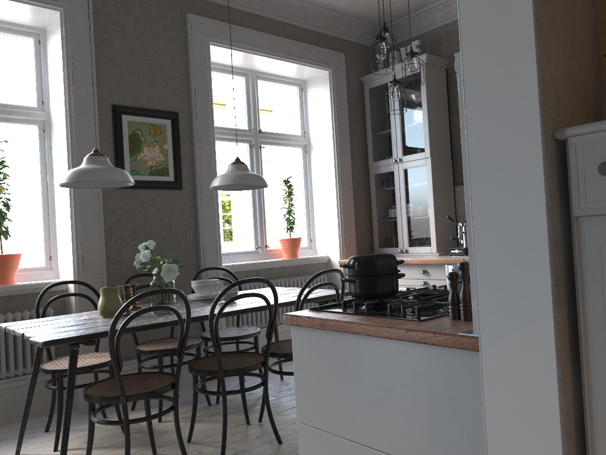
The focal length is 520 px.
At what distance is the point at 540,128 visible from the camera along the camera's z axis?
104 cm

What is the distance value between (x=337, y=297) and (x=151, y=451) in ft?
4.36

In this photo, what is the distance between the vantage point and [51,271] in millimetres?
3848

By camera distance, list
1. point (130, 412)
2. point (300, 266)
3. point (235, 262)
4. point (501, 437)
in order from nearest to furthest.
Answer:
1. point (501, 437)
2. point (130, 412)
3. point (235, 262)
4. point (300, 266)

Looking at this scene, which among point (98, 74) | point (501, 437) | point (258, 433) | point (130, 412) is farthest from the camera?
point (98, 74)

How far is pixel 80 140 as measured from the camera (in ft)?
12.0

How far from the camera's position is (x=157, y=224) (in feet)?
13.2

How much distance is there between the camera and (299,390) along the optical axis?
1.73 meters

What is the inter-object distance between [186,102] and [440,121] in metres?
2.39

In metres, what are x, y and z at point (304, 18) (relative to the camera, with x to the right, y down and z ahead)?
(-0.21, -2.03, 5.09)

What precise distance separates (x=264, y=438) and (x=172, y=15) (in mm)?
3256

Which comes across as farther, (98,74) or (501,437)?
(98,74)

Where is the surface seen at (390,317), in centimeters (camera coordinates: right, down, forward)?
(19, 26, 153)

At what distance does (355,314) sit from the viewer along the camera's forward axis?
5.38ft

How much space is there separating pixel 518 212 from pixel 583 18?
1.61ft

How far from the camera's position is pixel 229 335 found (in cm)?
372

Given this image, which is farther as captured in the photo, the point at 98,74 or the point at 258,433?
the point at 98,74

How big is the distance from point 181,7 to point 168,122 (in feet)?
3.18

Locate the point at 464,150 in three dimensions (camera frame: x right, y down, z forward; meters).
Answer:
(0.32, -0.18, 1.22)

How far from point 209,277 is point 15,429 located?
64.7 inches

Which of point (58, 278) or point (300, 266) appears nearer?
point (58, 278)

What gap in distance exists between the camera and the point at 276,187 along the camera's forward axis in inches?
383

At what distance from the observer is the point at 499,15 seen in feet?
3.59
